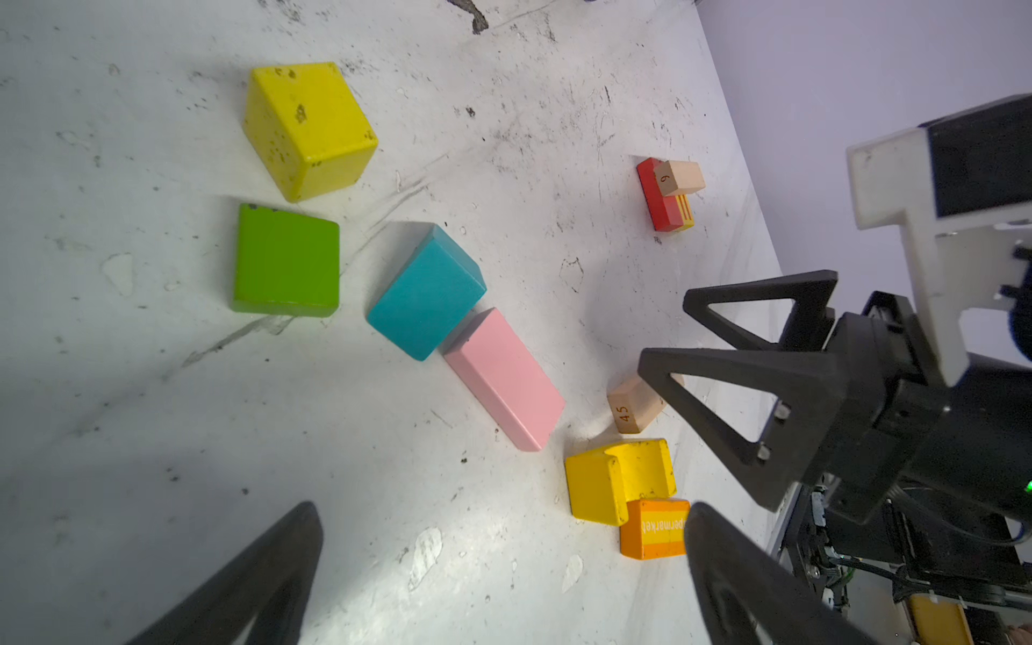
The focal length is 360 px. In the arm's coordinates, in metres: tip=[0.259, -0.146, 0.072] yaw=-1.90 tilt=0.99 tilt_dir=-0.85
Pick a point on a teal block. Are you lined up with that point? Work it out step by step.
Teal block: at (438, 287)
Where the gripper would land if lowered vertically: (406, 505)
Gap right in the image: about -0.004 m
Gap up in the image: about 0.076 m
Image right, in the arm's axes = (cos(yaw), sin(yaw)) = (cos(-1.90), sin(-1.90)) = (-0.323, -0.946)
Image up, in the arm's axes = (-sin(yaw), cos(yaw)) = (0.946, -0.323)
Move = gap right * image right + gap up * image up = -0.004 * (-0.323, -0.946) + 0.076 * (0.946, -0.323) = (0.073, -0.021) m
New position = tip + move = (0.259, -0.146) + (0.073, -0.021) = (0.332, -0.167) m
Length of the move = sqrt(0.073^2 + (-0.021)^2) = 0.076 m
Lined up (within 0.02 m)? 0.076 >= 0.02, so no
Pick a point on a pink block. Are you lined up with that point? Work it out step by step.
Pink block: at (489, 357)
Where the gripper would land if lowered vertically: (406, 505)
Gap right in the image: about 0.026 m
Gap up in the image: about 0.056 m
Image right, in the arm's axes = (cos(yaw), sin(yaw)) = (cos(-1.90), sin(-1.90)) = (-0.323, -0.946)
Image up, in the arm's axes = (-sin(yaw), cos(yaw)) = (0.946, -0.323)
Move = gap right * image right + gap up * image up = 0.026 * (-0.323, -0.946) + 0.056 * (0.946, -0.323) = (0.045, -0.043) m
New position = tip + move = (0.259, -0.146) + (0.045, -0.043) = (0.304, -0.189) m
Length of the move = sqrt(0.045^2 + (-0.043)^2) = 0.062 m
Lined up (within 0.02 m)? 0.062 >= 0.02, so no
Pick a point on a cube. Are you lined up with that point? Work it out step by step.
Cube: at (306, 126)
Where the gripper would land if lowered vertically: (406, 505)
Gap right in the image: about -0.059 m
Gap up in the image: about 0.110 m
Image right, in the arm's axes = (cos(yaw), sin(yaw)) = (cos(-1.90), sin(-1.90)) = (-0.323, -0.946)
Image up, in the arm's axes = (-sin(yaw), cos(yaw)) = (0.946, -0.323)
Move = gap right * image right + gap up * image up = -0.059 * (-0.323, -0.946) + 0.110 * (0.946, -0.323) = (0.123, 0.020) m
New position = tip + move = (0.259, -0.146) + (0.123, 0.020) = (0.382, -0.126) m
Length of the move = sqrt(0.123^2 + 0.020^2) = 0.125 m
Lined up (within 0.02 m)? 0.125 >= 0.02, so no
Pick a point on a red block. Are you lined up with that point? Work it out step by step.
Red block: at (668, 213)
Where the gripper would land if lowered vertically: (406, 505)
Gap right in the image: about 0.215 m
Gap up in the image: about 0.205 m
Image right, in the arm's axes = (cos(yaw), sin(yaw)) = (cos(-1.90), sin(-1.90)) = (-0.323, -0.946)
Image up, in the arm's axes = (-sin(yaw), cos(yaw)) = (0.946, -0.323)
Move = gap right * image right + gap up * image up = 0.215 * (-0.323, -0.946) + 0.205 * (0.946, -0.323) = (0.124, -0.270) m
New position = tip + move = (0.259, -0.146) + (0.124, -0.270) = (0.383, -0.416) m
Length of the move = sqrt(0.124^2 + (-0.270)^2) = 0.297 m
Lined up (within 0.02 m)? 0.297 >= 0.02, so no
